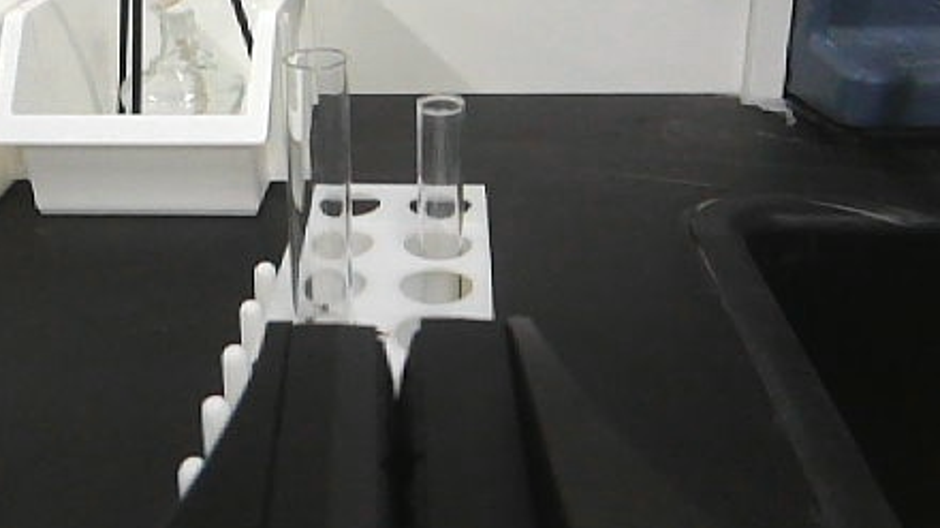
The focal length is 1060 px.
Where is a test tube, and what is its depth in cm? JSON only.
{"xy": [439, 112], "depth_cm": 33.5}
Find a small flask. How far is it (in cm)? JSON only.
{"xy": [186, 80], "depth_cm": 66.8}
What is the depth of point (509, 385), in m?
0.101
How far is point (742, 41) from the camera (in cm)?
77.1
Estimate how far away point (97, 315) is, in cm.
50.8
